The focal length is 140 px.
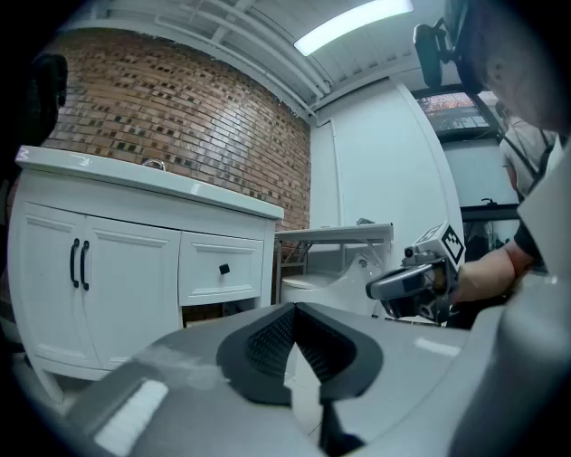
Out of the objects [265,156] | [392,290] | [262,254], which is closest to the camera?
[392,290]

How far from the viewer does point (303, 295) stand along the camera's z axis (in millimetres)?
753

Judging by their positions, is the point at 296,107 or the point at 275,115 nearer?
the point at 275,115

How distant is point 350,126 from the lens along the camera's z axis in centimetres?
127.6

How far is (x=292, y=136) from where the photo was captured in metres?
1.415

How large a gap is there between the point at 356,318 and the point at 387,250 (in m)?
0.634

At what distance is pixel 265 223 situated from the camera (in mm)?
544

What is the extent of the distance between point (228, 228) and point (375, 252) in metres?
0.718

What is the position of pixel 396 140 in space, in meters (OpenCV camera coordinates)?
(1.039, -0.834, 0.940)

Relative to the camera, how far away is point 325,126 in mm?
1516

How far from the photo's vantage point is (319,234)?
2.416 ft

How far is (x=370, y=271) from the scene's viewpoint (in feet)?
2.067

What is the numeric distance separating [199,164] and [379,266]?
1239 millimetres

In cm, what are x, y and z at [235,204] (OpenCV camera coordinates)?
(-16.2, -8.0, 42.9)

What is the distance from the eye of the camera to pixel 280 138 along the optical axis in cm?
128.3

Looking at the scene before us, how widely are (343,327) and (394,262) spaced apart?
3.838 ft

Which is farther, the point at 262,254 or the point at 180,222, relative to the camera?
the point at 262,254

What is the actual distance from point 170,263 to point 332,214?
1292 mm

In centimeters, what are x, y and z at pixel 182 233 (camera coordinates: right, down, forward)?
(-29.8, 1.2, 34.2)

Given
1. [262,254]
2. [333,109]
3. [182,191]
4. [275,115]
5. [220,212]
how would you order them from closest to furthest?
[182,191], [220,212], [262,254], [275,115], [333,109]

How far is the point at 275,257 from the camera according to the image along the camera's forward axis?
1.051 m

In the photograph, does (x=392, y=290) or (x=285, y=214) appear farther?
(x=285, y=214)

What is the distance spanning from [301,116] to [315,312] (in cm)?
224.0
